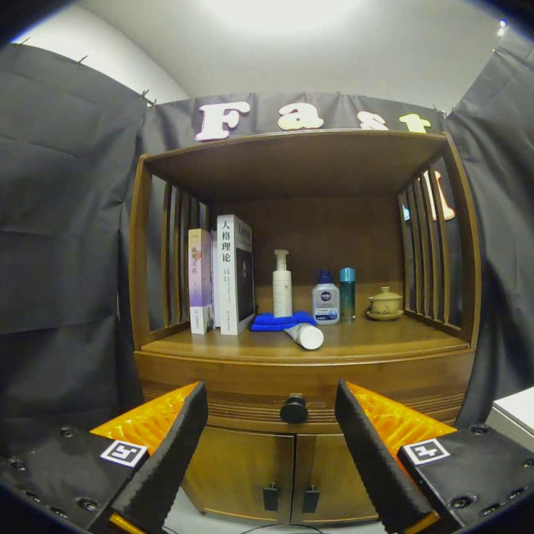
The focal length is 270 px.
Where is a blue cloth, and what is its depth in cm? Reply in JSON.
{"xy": [267, 324], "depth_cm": 53.9}
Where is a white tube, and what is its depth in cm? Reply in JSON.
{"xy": [307, 336], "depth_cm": 38.5}
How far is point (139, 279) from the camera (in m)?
0.406
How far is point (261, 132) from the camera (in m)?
1.152
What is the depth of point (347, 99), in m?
1.148
